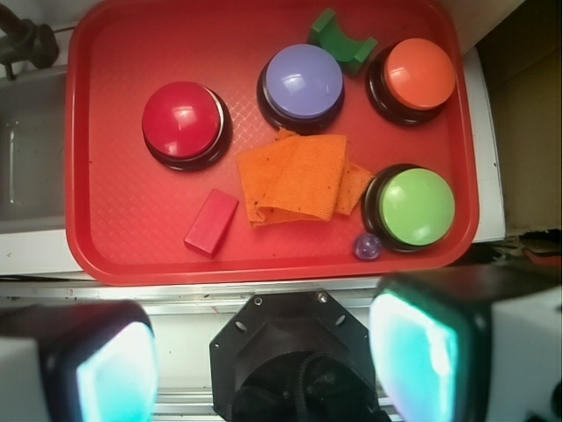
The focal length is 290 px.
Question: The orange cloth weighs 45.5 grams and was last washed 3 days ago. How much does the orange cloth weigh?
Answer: The orange cloth weighs 45.5 grams.

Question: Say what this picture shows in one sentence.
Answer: A red tray holds four domed buttons in different colours, an orange cloth, a red block, a green block and a small purple ball, with the gripper at the bottom of the view.

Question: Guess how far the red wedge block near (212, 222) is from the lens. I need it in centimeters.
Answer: In camera coordinates, the red wedge block near (212, 222) has a depth of 29.1 centimetres.

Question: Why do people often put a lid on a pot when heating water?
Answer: A lid keeps heat in, so the water boils faster.

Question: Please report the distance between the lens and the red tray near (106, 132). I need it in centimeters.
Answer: The distance from the camera to the red tray near (106, 132) is 30.5 centimetres.

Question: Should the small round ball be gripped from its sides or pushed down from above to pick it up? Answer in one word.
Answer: Sides

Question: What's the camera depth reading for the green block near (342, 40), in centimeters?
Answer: Measured from the camera, the green block near (342, 40) is 28.6 centimetres away.

